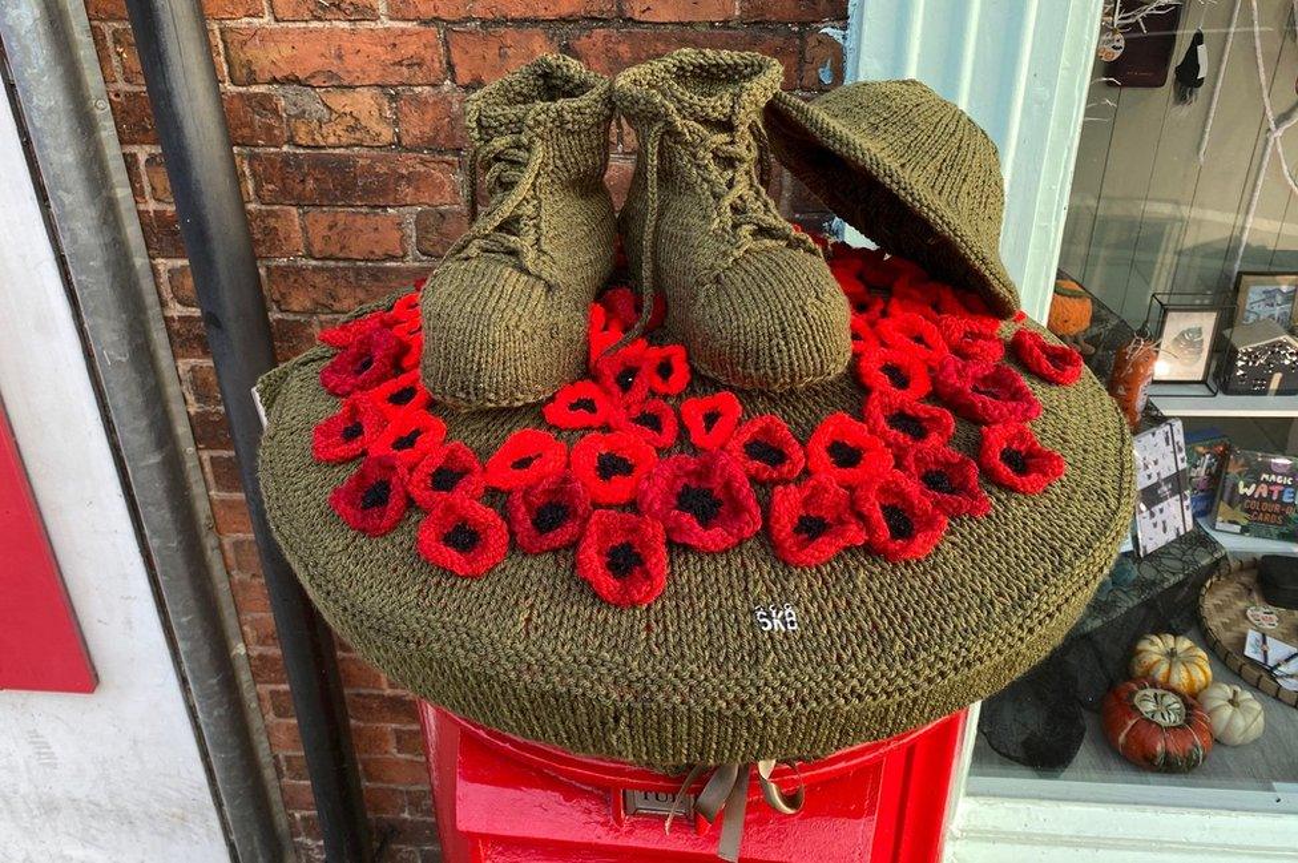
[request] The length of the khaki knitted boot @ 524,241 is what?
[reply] 22.6 centimeters
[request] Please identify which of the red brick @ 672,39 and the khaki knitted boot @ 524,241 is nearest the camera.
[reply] the khaki knitted boot
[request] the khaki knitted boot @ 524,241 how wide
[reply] 9.3 centimeters
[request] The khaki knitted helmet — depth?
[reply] 70.1 centimeters
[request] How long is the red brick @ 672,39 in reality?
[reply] 21.4 centimeters
